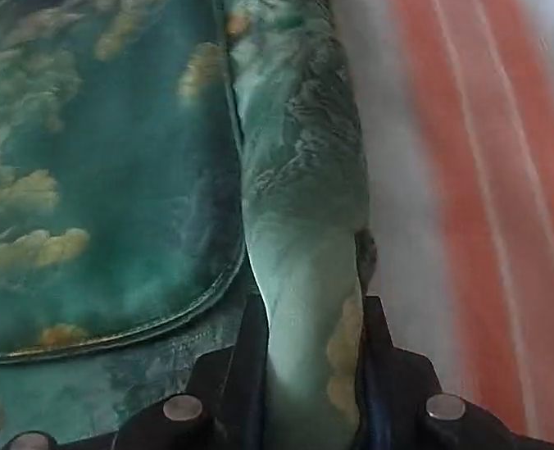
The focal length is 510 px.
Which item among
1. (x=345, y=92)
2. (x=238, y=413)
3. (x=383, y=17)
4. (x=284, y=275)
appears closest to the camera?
(x=238, y=413)

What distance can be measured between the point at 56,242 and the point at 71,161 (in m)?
0.029

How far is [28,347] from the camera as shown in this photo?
0.150m

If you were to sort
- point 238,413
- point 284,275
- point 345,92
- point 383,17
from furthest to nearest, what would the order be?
point 383,17 > point 345,92 > point 284,275 > point 238,413

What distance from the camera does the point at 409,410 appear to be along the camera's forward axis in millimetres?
80

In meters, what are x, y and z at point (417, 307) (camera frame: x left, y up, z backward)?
(-0.037, -0.022, -0.129)

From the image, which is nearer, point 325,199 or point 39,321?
point 325,199

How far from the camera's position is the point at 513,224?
5.06 inches

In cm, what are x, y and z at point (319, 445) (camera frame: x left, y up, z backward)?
(-0.7, -4.1, -8.8)

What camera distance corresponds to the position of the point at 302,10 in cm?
14.7

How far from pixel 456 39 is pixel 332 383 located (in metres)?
0.122

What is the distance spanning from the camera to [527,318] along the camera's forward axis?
11.8cm

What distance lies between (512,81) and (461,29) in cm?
2.8

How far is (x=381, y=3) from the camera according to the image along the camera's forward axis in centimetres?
17.0

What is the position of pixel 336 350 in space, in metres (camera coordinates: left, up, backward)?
(-0.012, -0.025, -0.098)

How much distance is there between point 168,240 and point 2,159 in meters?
0.095

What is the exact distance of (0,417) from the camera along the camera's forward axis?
0.484 feet

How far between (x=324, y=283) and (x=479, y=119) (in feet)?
0.255

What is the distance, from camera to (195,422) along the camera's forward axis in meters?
0.076

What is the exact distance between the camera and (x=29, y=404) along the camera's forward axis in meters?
0.145

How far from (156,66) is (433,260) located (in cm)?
11.0

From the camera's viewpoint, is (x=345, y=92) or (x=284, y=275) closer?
(x=284, y=275)
